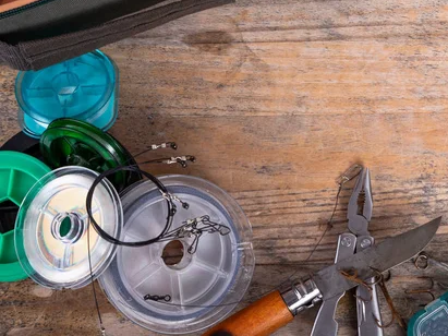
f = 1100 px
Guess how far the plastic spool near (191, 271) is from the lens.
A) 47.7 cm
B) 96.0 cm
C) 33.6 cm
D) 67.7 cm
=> D) 67.7 cm
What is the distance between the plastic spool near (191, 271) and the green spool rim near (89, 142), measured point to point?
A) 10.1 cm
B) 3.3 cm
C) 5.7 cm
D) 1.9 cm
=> A) 10.1 cm
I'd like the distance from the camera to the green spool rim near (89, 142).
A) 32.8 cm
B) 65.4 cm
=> B) 65.4 cm
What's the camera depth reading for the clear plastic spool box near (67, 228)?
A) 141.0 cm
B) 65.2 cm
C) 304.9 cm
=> B) 65.2 cm
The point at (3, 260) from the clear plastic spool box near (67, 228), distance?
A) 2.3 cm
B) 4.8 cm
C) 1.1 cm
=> B) 4.8 cm
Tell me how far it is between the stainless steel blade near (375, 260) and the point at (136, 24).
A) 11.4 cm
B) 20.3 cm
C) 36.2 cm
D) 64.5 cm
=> B) 20.3 cm
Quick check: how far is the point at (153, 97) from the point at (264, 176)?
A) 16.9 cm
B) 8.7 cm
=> B) 8.7 cm
